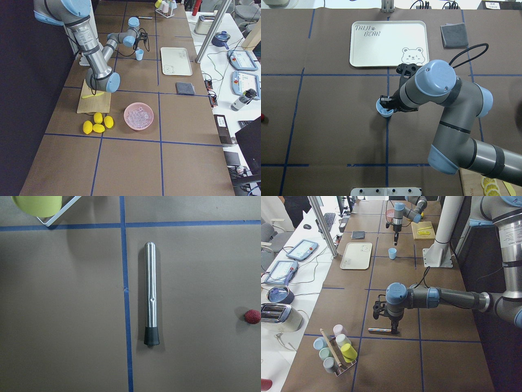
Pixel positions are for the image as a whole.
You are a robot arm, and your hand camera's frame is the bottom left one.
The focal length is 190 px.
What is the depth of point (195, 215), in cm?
40.7
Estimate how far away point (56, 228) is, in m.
0.387
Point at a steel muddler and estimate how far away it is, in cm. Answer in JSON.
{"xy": [151, 294], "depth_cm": 38.0}
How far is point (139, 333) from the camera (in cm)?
39.7
